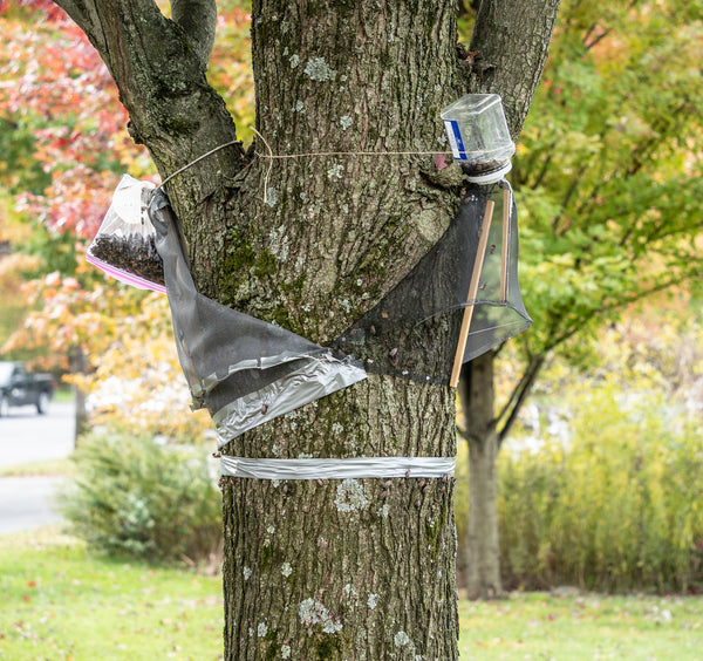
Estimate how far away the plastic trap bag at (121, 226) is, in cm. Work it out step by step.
Edge pixels: (126, 174), (126, 284)
Physical size: about 36.1 cm
Size in the image = 284 - 174 = 110 px
Focal length: about 1510 px
Depth = focal length * physical size / size in the image = 1510 * 36.1 / 110 = 495.6 cm
